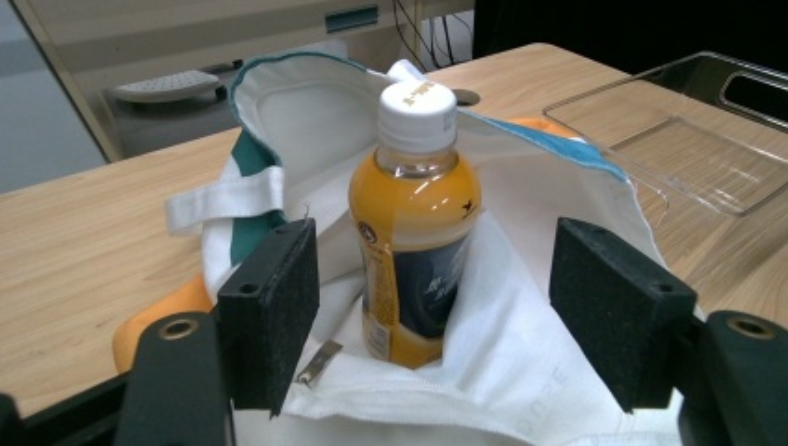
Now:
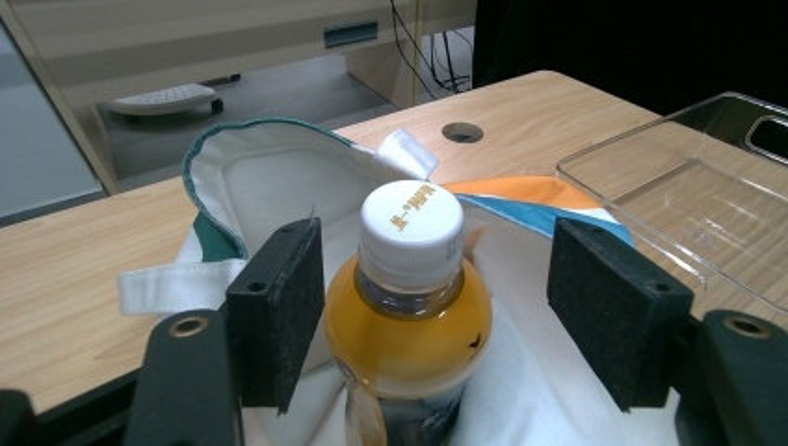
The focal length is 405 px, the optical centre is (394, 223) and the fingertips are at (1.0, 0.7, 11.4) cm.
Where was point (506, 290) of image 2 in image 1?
[499, 216]
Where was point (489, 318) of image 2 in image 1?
[479, 192]
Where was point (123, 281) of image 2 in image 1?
[172, 203]
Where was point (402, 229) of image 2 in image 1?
[411, 105]
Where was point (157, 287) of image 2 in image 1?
[204, 200]
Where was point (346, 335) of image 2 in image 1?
[368, 200]
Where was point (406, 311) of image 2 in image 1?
[413, 175]
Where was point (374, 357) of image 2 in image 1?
[390, 214]
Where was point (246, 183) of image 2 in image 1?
[276, 116]
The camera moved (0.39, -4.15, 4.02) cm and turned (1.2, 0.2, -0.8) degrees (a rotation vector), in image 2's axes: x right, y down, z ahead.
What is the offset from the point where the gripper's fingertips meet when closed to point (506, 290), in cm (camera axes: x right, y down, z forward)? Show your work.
Same point in image 1: (499, 216)
Lens distortion: small
With the camera's turn undone = (499, 216) rotated by (-1.2, -0.2, 0.8) degrees = (498, 226)
Shift in y = 226 - 290 = -64 px
Pixels from centre = 226 - 223 = 3 px
Depth = (focal length * move down - pixels from centre * move ahead) / shift = (405 * (-4.15) - 3 * 4.02) / (-64) = (-1680.75 - 12.06) / (-64) = -1692.81 / (-64) = 26.5 cm
Right of the camera = (x - centre x) * depth / focal length = (506 - 394) * 26.5 / 405 = 7.3 cm
Down from the camera = (y - centre y) * depth / focal length = (290 - 223) * 26.5 / 405 = 4.4 cm
From the fingertips = (right, down, depth) - fingertips = (7.3, 4.4, 26.5) - (1.0, 0.7, 11.4) = (6.3, 3.7, 15.1) cm
Between the fingers? no
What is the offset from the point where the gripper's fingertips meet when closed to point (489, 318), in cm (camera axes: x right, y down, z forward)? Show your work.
Same point in image 1: (479, 192)
Lens distortion: small
With the camera's turn undone = (479, 192) rotated by (-1.2, -0.2, 0.8) degrees = (478, 202)
Shift in y = 202 - 318 = -116 px
Pixels from centre = 202 - 223 = -21 px
Depth = (focal length * move down - pixels from centre * move ahead) / shift = (405 * (-4.15) - (-21) * 4.02) / (-116) = (-1680.75 - (-84.42)) / (-116) = -1596.33 / (-116) = 13.8 cm
Right of the camera = (x - centre x) * depth / focal length = (489 - 394) * 13.8 / 405 = 3.2 cm
Down from the camera = (y - centre y) * depth / focal length = (318 - 223) * 13.8 / 405 = 3.2 cm
From the fingertips = (right, down, depth) - fingertips = (3.2, 3.2, 13.8) - (1.0, 0.7, 11.4) = (2.2, 2.5, 2.4) cm
Between the fingers? no
